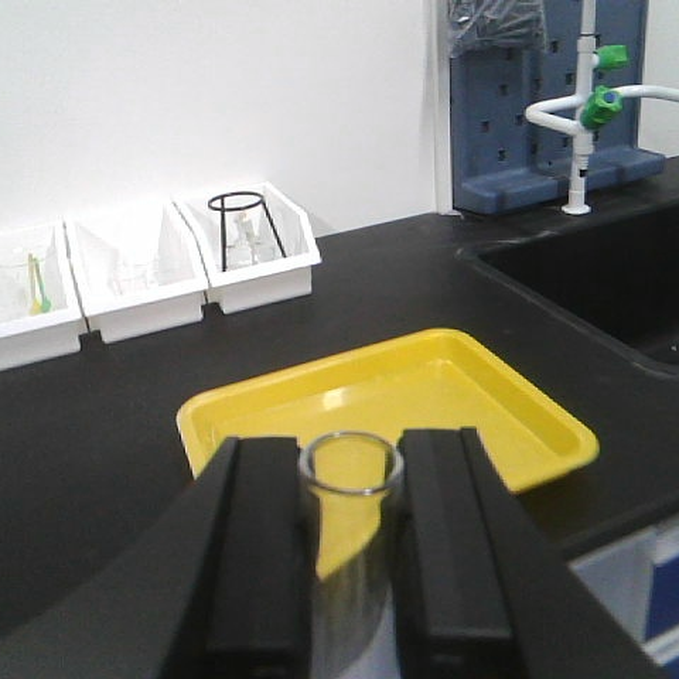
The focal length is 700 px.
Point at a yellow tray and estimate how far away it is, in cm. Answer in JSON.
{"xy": [429, 378], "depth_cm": 78.0}
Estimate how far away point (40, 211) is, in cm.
103.2
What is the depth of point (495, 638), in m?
0.078
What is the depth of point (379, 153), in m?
1.208
